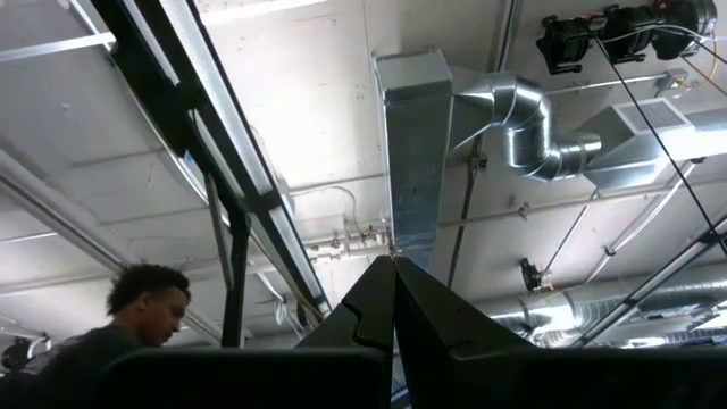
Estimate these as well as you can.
the spot at [586, 135] or the spot at [449, 301] farther away = the spot at [586, 135]
nearer item, the spot at [248, 168] vs the spot at [680, 133] = the spot at [248, 168]
measured distance the spot at [344, 65] to the spot at [359, 52] = 0.12 meters
estimated depth of the spot at [519, 150] = 2.26 meters
